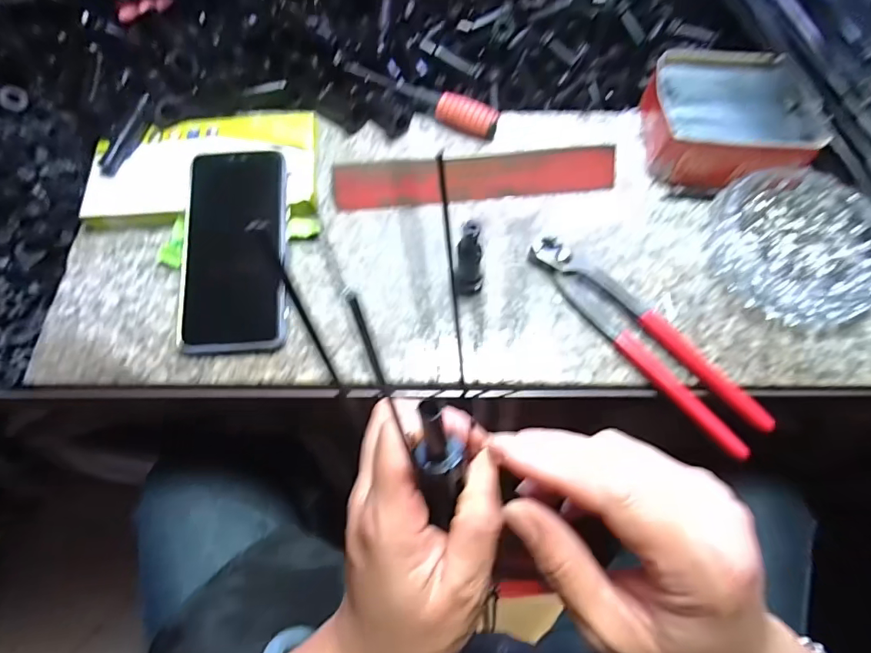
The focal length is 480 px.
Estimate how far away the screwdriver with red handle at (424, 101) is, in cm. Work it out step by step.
Edge pixels: (344, 70), (498, 122)
Physical span parallel to the image plane ≈ 14.4 cm
Span in the image = √((498 - 344)² + (122 - 70)²) = 163 px
Depth = focal length × physical span / span in the image = 480 × 14.4 / 163 = 42.4 cm
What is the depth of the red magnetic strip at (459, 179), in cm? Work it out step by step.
Edge pixels: (332, 188), (614, 168)
Physical span parallel to the image plane ≈ 24.0 cm
Span in the image = √((614 - 332)² + (188 - 168)²) = 283 px
Depth = focal length × physical span / span in the image = 480 × 24.0 / 283 = 40.7 cm
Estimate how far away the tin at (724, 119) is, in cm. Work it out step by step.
Edge pixels: (641, 124), (829, 124)
Physical span parallel to the image plane ≈ 15.5 cm
Span in the image = 829 - 641 = 188 px
Depth = focal length × physical span / span in the image = 480 × 15.5 / 188 = 39.6 cm
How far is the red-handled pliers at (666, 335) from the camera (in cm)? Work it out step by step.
Edge pixels: (529, 250), (749, 451)
Physical span parallel to the image plane ≈ 21.1 cm
Span in the image = √((749 - 529)² + (451 - 250)²) = 298 px
Depth = focal length × physical span / span in the image = 480 × 21.1 / 298 = 34.0 cm
